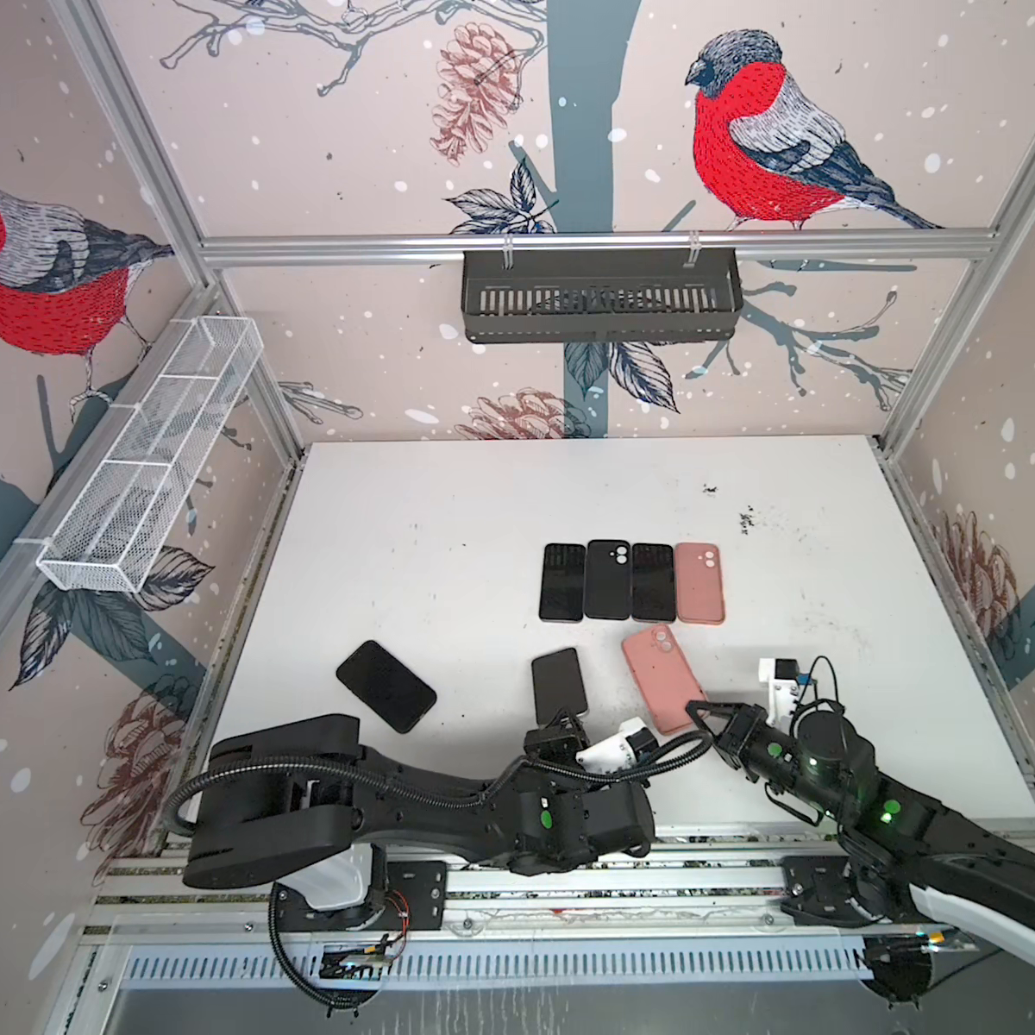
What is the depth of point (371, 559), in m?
1.08
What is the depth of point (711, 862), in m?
0.78
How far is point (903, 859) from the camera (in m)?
0.60
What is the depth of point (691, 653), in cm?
95.1
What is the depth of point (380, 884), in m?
0.65
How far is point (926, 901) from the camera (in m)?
0.61
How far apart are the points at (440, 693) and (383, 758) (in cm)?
44.1
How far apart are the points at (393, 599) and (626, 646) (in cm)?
39.3
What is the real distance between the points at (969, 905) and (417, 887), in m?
0.58
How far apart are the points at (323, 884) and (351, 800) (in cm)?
20.5
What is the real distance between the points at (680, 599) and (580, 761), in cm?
37.0
